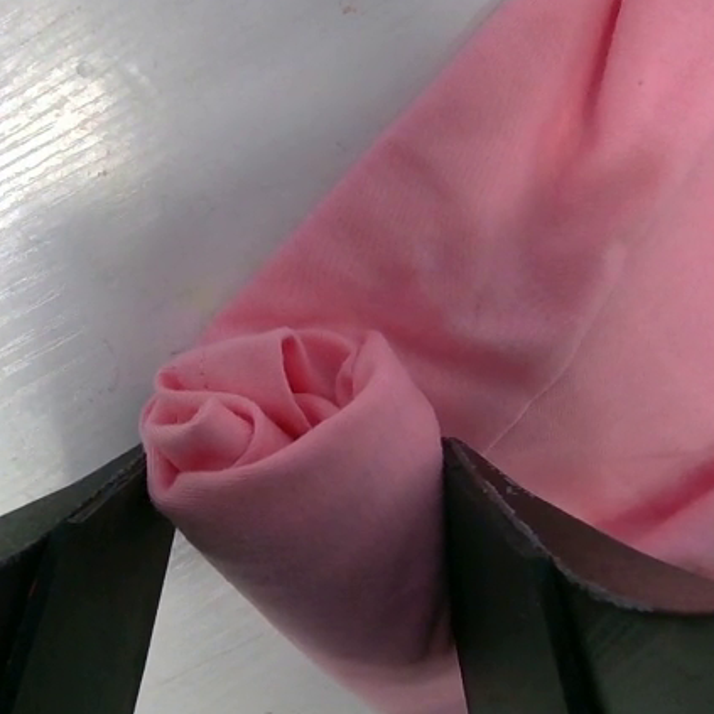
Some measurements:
[request] For the next grasp on the pink cloth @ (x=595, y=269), shift left or shift right?
a. left
b. right
[reply] b
[request] If the hand keeps moving straight where it points, how far until the fingertips are level with the pink cloth?
a. 1.4 centimetres
b. 2.9 centimetres
c. 0.6 centimetres
[reply] b
